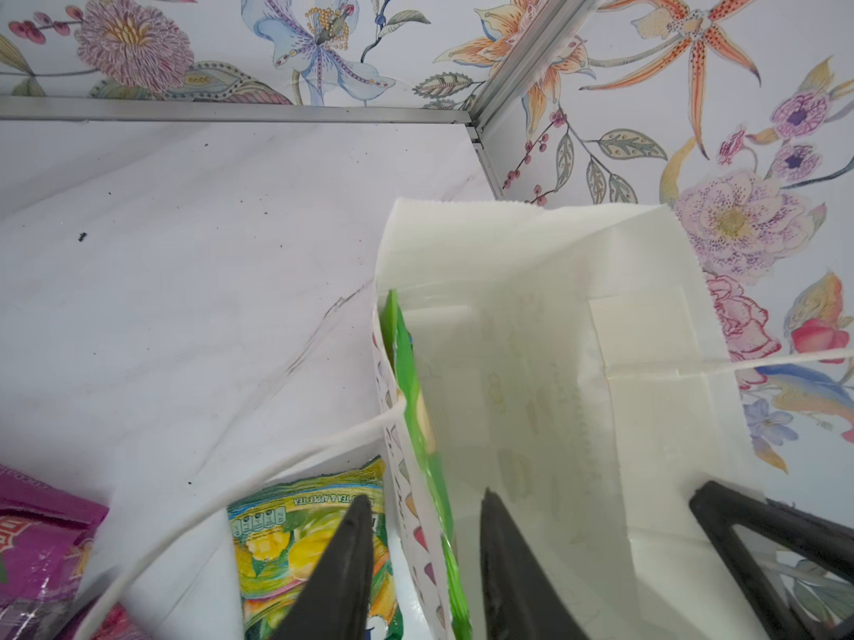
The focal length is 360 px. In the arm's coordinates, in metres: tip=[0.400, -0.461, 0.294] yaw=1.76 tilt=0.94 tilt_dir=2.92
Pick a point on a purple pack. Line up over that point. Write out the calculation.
Purple pack: at (7, 532)
Going straight down, the gripper lands at: (282, 475)
Gap right in the picture ≈ -0.152 m
Gap up in the picture ≈ -0.022 m
Picture right, in the arm's axes = (cos(yaw), sin(yaw)) = (cos(1.76), sin(1.76)) = (-0.188, 0.982)
Picture up, in the arm's axes = (-sin(yaw), cos(yaw)) = (-0.982, -0.188)
Move = gap right × picture right + gap up × picture up = -0.152 × (-0.188, 0.982) + (-0.022) × (-0.982, -0.188) = (0.050, -0.145) m
New position = tip + move = (0.400, -0.461) + (0.050, -0.145) = (0.450, -0.606) m
Distance to move = √(0.050² + (-0.145)²) = 0.153 m
Lined up before moving (within 0.02 m)? 0.153 ≥ 0.02, so no
